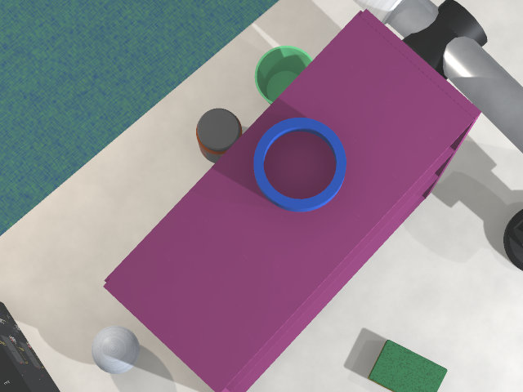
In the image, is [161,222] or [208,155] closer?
[161,222]

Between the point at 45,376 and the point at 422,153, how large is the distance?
738 mm

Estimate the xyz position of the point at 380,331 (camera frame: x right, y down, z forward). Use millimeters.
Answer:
(167, 190, 2234)

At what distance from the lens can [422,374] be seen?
7.195 feet

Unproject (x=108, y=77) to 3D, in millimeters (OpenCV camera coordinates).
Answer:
(-285, -220, 2965)

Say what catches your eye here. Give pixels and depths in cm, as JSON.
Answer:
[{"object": "jar", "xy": [217, 133], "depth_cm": 216.9}]

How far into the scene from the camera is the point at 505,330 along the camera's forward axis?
7.323 ft

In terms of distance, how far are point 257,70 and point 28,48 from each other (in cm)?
89.2

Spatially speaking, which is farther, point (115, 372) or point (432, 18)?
point (115, 372)

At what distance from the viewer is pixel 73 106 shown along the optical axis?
2957 millimetres

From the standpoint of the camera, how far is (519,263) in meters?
2.213

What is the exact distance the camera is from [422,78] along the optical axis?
1.689m

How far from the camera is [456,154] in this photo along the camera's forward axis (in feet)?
7.446

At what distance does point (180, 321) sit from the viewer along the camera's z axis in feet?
5.424

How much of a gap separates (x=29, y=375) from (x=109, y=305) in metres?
0.258

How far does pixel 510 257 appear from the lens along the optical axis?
223.0cm

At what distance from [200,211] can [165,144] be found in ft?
2.026

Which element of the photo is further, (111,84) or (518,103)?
(111,84)
